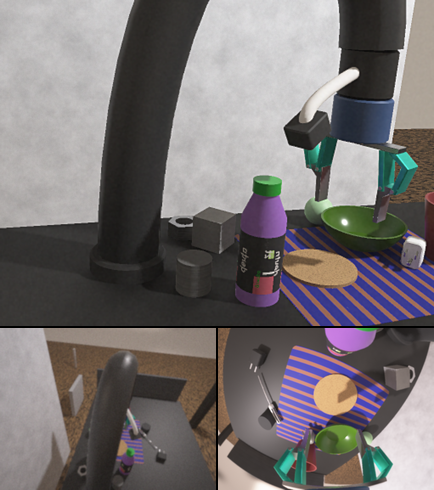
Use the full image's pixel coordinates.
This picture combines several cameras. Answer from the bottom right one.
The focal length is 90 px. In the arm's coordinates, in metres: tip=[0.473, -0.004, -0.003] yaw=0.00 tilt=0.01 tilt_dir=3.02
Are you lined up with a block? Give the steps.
Block: at (397, 377)
Spot straight below the gripper: (332, 412)
Offset right in the picture ≈ 0.118 m
Offset up in the picture ≈ 0.099 m
Picture right, in the arm's axes = (cos(yaw), sin(yaw)) = (cos(0.00), sin(0.00)) = (1.000, 0.000)
Picture up, in the arm's axes = (-sin(yaw), cos(yaw)) = (0.000, 1.000)
Move = offset right · picture right + offset up · picture up = 0.118 · (1.000, 0.000) + 0.099 · (0.000, 1.000) = (0.118, 0.099) m
New position = tip + move = (0.473, -0.004) + (0.118, 0.099) = (0.591, 0.095) m
Distance to move = √(0.118² + 0.099²) = 0.154 m
Lined up (within 0.02 m)? 0.154 ≥ 0.02, so no
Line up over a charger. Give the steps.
Charger: at (256, 358)
Spot straight below the gripper: (332, 412)
Offset right in the picture ≈ -0.159 m
Offset up in the picture ≈ 0.139 m
Picture right, in the arm's axes = (cos(yaw), sin(yaw)) = (cos(0.00), sin(0.00)) = (1.000, 0.000)
Picture up, in the arm's axes = (-sin(yaw), cos(yaw)) = (0.000, 1.000)
Move = offset right · picture right + offset up · picture up = -0.159 · (1.000, 0.000) + 0.139 · (0.000, 1.000) = (-0.159, 0.139) m
New position = tip + move = (0.473, -0.004) + (-0.159, 0.139) = (0.314, 0.135) m
Distance to move = √((-0.159)² + 0.139²) = 0.211 m
Lined up already (within 0.02 m)? 0.211 ≥ 0.02, so no
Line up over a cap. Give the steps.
Cap: at (267, 420)
Spot straight below the gripper: (332, 412)
Offset right in the picture ≈ -0.164 m
Offset up in the picture ≈ -0.011 m
Picture right, in the arm's axes = (cos(yaw), sin(yaw)) = (cos(0.00), sin(0.00)) = (1.000, 0.000)
Picture up, in the arm's axes = (-sin(yaw), cos(yaw)) = (0.000, 1.000)
Move = offset right · picture right + offset up · picture up = -0.164 · (1.000, 0.000) + (-0.011) · (0.000, 1.000) = (-0.164, -0.011) m
New position = tip + move = (0.473, -0.004) + (-0.164, -0.011) = (0.309, -0.015) m
Distance to move = √((-0.164)² + (-0.011)²) = 0.164 m
Lined up already (within 0.02 m)? 0.164 ≥ 0.02, so no
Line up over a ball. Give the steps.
Ball: at (367, 437)
Spot straight below the gripper: (332, 412)
Offset right in the picture ≈ 0.094 m
Offset up in the picture ≈ -0.058 m
Picture right, in the arm's axes = (cos(yaw), sin(yaw)) = (cos(0.00), sin(0.00)) = (1.000, 0.000)
Picture up, in the arm's axes = (-sin(yaw), cos(yaw)) = (0.000, 1.000)
Move = offset right · picture right + offset up · picture up = 0.094 · (1.000, 0.000) + (-0.058) · (0.000, 1.000) = (0.094, -0.058) m
New position = tip + move = (0.473, -0.004) + (0.094, -0.058) = (0.567, -0.062) m
Distance to move = √(0.094² + (-0.058)²) = 0.110 m
Lined up already (within 0.02 m)? 0.110 ≥ 0.02, so no
